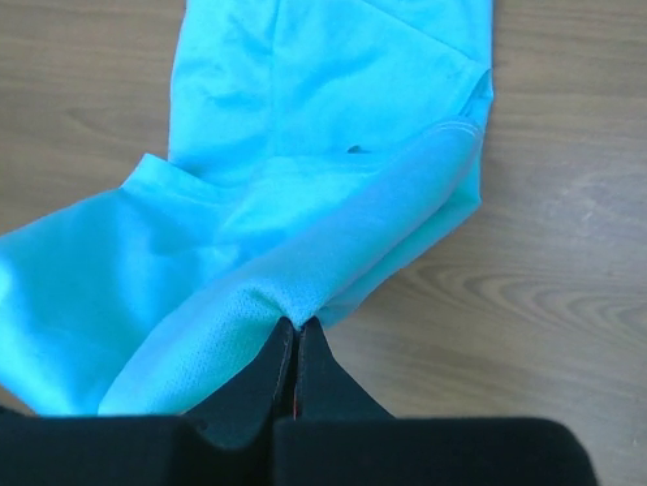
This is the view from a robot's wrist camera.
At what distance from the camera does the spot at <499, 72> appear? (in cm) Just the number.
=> 31.4
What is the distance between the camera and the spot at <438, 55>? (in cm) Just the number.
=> 31.3
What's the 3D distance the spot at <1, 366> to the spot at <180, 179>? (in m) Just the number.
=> 0.163
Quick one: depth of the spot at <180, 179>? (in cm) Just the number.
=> 32.5
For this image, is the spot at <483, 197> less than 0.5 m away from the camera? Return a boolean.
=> True
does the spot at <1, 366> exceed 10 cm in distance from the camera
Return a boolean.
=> True
